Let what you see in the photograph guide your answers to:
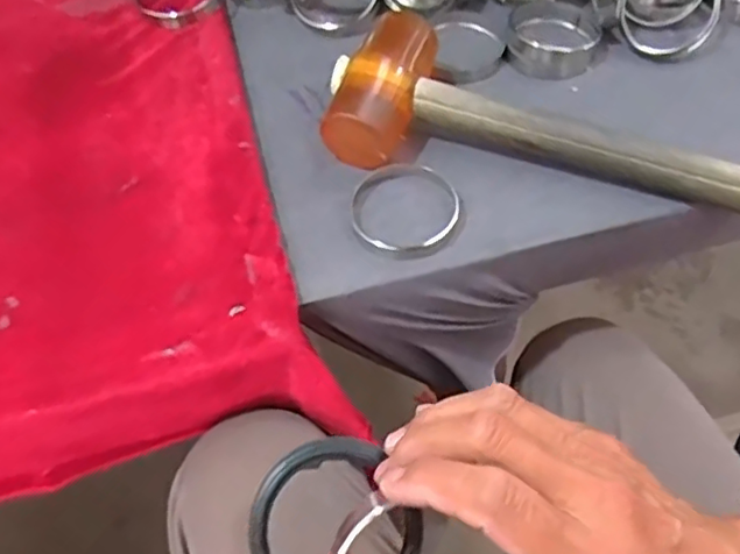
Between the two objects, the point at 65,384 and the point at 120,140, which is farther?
the point at 120,140

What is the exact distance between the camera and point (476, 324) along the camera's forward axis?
1.613 ft

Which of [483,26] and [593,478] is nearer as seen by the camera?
[593,478]

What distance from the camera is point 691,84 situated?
0.540 m

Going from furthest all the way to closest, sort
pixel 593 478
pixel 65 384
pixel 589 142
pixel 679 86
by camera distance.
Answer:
pixel 679 86 → pixel 589 142 → pixel 65 384 → pixel 593 478

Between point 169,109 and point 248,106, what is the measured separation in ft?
0.184

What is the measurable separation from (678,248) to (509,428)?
0.963 ft

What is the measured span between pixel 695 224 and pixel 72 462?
0.437 m

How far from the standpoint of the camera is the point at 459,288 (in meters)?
0.455

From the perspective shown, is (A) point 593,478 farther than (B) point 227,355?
No

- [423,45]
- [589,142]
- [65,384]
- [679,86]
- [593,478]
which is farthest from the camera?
[679,86]

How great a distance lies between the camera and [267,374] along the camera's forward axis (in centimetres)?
42.1

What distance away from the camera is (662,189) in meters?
0.453

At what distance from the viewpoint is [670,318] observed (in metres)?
1.243

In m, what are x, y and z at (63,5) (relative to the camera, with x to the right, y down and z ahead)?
(-0.249, -0.222, 0.581)

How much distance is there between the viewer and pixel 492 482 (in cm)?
23.1

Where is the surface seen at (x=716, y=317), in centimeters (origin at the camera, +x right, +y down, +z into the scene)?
(61.8, 7.2, 122.9)

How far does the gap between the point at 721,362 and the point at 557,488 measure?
1.132 meters

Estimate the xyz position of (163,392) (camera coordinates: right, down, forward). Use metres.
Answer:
(-0.116, 0.065, 0.399)

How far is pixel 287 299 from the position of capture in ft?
1.382

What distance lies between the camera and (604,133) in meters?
0.447

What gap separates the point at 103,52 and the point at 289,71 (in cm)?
14.3

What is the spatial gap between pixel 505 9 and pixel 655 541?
0.449m
